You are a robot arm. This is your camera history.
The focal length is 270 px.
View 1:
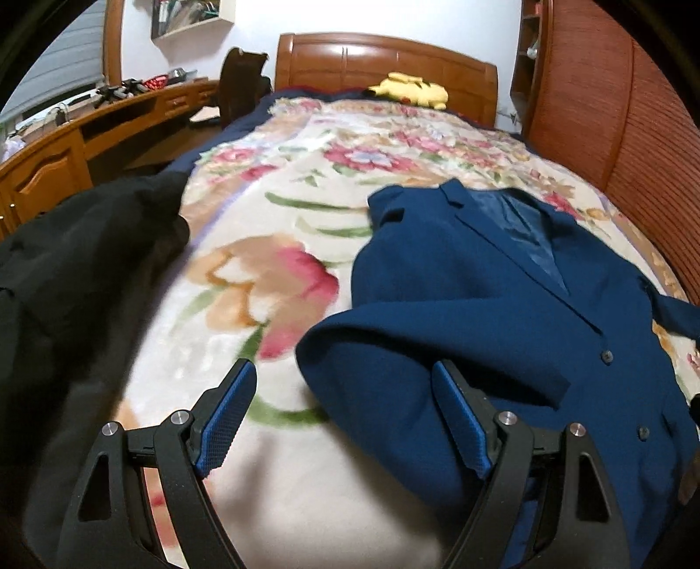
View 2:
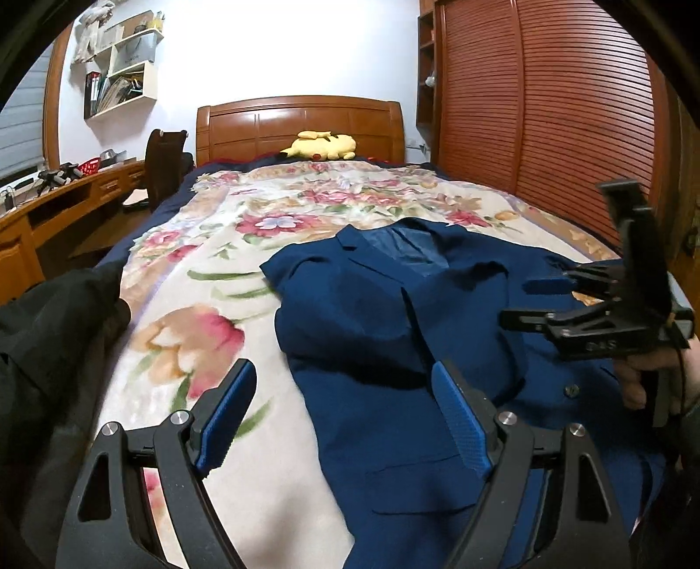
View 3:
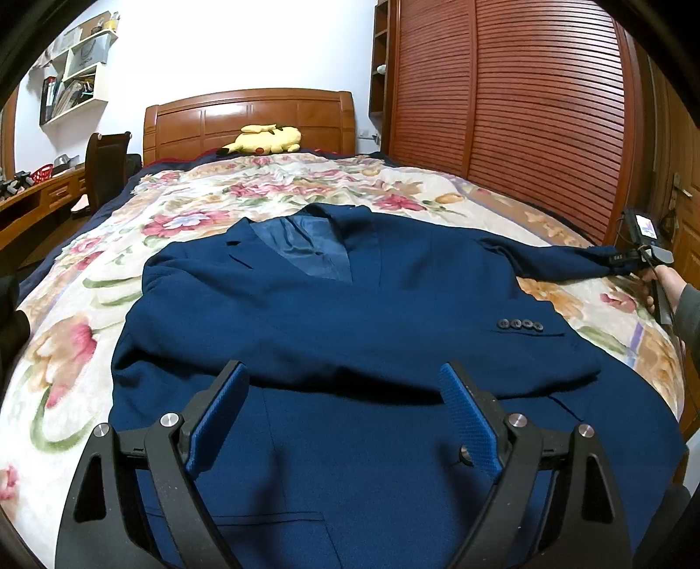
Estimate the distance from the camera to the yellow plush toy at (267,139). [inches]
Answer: 46.8
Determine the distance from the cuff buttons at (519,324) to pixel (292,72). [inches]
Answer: 71.6
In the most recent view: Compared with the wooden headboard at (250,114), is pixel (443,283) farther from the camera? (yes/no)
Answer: no
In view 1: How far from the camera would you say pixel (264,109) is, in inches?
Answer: 35.4
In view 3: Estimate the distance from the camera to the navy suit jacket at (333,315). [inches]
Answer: 8.9
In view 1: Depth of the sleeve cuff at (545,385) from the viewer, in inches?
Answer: 3.9
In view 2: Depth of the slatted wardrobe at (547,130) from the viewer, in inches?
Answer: 25.5
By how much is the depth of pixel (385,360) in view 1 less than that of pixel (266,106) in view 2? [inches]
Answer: 46.1
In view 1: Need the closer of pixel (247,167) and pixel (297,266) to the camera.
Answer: pixel (297,266)
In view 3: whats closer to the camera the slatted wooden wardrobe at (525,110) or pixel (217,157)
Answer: slatted wooden wardrobe at (525,110)
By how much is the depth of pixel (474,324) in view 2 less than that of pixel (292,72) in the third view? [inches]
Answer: 41.4
